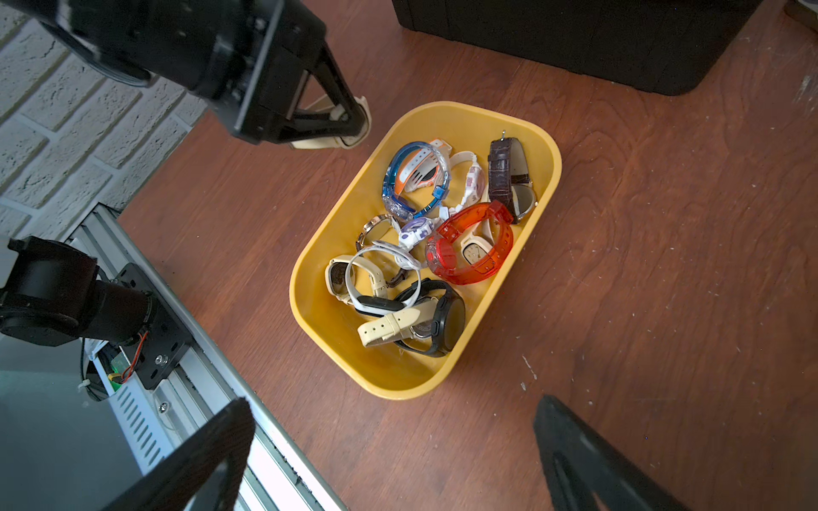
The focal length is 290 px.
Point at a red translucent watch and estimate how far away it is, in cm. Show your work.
Position in the image: (441, 256)
Endpoints: (435, 273), (512, 216)
Apparent size = sqrt((512 - 435)**2 + (273 - 216)**2) = 96 px
Real size ~ 7.8 cm
Depth = focal length * real size / apparent size = 290 * 7.8 / 96 = 23.6 cm
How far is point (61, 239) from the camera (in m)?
0.515
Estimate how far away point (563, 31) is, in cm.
29.6
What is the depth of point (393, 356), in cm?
26.9
